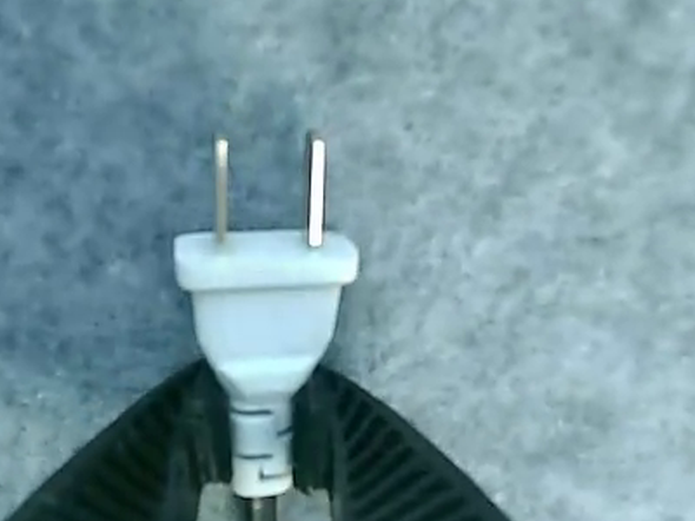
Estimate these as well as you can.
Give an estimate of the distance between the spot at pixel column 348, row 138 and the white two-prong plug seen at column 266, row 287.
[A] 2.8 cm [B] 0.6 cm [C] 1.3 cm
A
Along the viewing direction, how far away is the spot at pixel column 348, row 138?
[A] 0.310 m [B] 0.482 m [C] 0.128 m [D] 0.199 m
C
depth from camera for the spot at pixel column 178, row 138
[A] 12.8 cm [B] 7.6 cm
A
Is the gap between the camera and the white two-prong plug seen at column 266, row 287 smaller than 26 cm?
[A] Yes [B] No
A
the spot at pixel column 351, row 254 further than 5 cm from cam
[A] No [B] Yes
B
